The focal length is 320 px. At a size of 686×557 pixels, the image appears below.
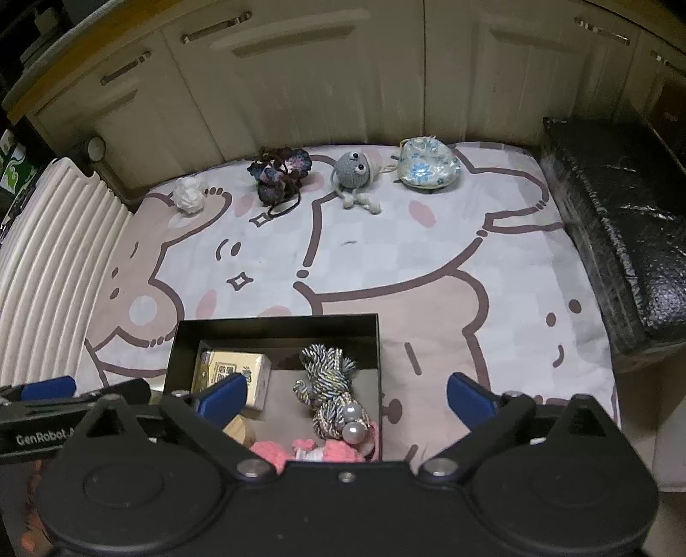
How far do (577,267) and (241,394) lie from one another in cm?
39.6

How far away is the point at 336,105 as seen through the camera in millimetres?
407

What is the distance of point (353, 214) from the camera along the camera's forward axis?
0.401 metres

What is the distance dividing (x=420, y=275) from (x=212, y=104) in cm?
39.6

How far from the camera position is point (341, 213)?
0.405 meters

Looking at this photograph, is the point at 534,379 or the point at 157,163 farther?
the point at 157,163

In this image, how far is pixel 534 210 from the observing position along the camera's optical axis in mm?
375

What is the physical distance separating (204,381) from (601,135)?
0.621m

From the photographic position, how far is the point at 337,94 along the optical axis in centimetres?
39.0

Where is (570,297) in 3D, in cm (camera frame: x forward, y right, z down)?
(31.1, 25.9, 0.1)

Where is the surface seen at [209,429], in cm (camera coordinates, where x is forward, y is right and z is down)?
(6.7, -3.4, 3.2)

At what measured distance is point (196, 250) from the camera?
411 mm

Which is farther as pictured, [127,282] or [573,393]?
[127,282]

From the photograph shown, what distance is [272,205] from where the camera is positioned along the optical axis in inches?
16.87

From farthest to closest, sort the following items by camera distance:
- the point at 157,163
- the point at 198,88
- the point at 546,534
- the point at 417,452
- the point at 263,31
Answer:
the point at 157,163
the point at 198,88
the point at 263,31
the point at 417,452
the point at 546,534

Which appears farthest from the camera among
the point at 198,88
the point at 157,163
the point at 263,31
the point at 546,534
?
the point at 157,163

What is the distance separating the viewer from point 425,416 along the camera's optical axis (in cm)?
27.3

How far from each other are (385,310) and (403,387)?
0.084 metres

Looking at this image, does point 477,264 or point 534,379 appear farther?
point 477,264

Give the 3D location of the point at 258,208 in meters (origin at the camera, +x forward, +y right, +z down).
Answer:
(0.431, -0.130, -0.126)

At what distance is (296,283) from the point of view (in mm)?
362

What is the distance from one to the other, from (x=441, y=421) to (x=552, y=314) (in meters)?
0.174

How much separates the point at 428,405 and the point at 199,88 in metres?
0.511
